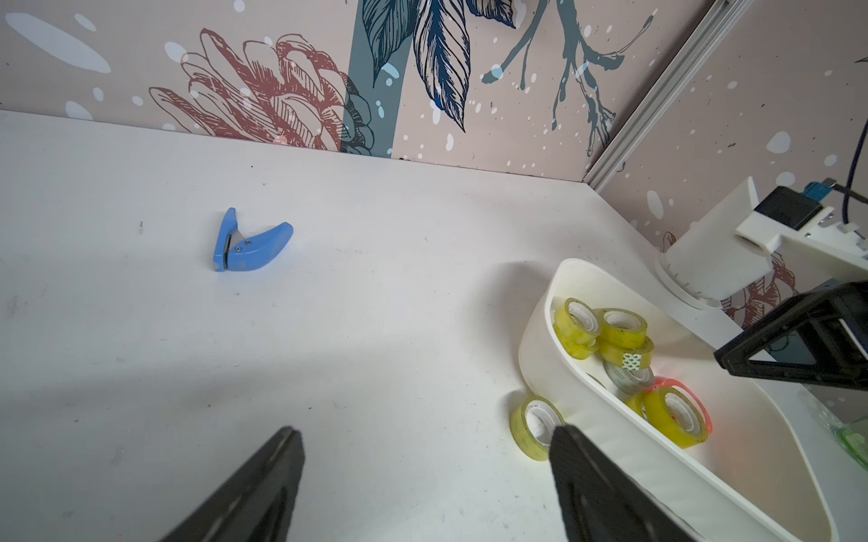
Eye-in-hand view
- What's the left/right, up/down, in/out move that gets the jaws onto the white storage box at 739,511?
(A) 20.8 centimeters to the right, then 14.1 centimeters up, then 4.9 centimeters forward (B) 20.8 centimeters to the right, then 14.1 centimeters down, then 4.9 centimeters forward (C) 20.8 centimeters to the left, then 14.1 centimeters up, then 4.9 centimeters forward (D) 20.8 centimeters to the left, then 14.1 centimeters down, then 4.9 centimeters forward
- (B)
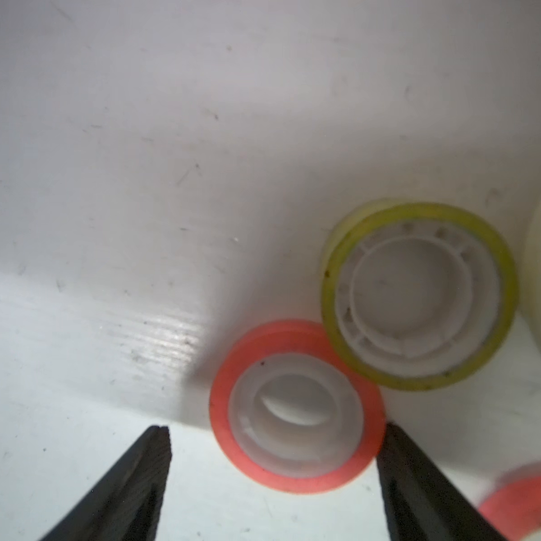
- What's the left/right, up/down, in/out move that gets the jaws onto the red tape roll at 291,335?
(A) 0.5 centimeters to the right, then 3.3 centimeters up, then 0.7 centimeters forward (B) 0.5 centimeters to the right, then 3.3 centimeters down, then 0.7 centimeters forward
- (A)
